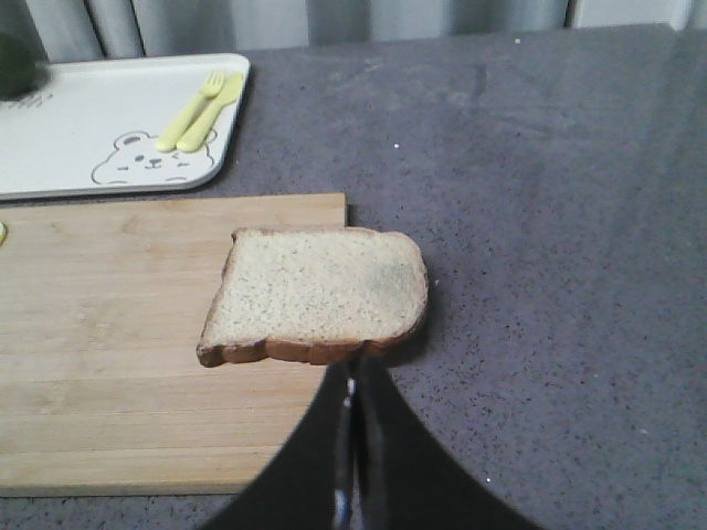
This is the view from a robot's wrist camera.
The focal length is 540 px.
| the top bread slice depth | 35 cm |
| the white tray observed depth | 57 cm |
| the top bread slice est. width | 14 cm |
